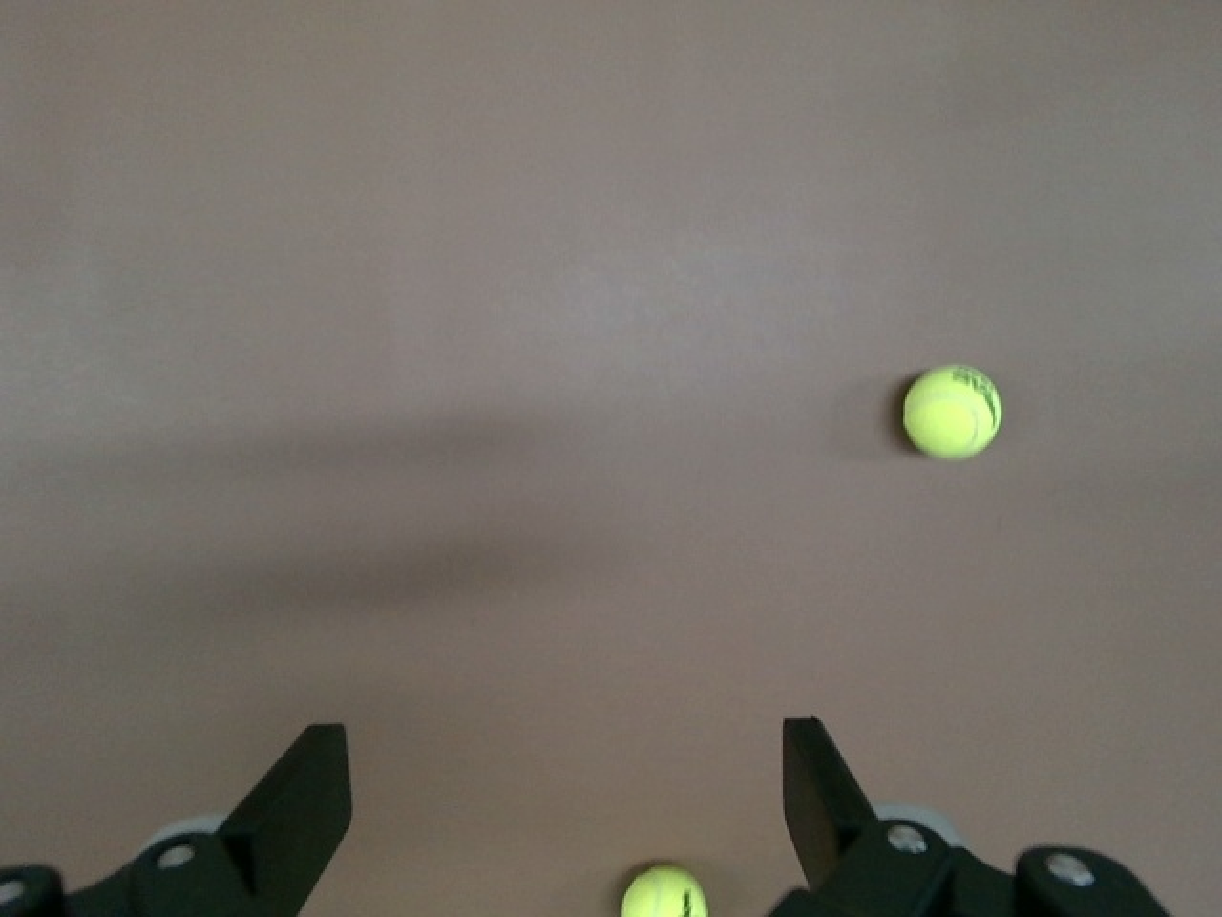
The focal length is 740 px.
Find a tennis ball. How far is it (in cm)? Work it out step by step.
Location: (951, 405)
Edge pixels: (952, 365), (952, 459)
Apparent size = 459 - 365 = 94 px
Actual size: about 6.9 cm
Depth = focal length * actual size / apparent size = 740 * 6.9 / 94 = 54.3 cm
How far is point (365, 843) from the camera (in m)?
0.594
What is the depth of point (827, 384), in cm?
57.3
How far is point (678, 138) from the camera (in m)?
0.541
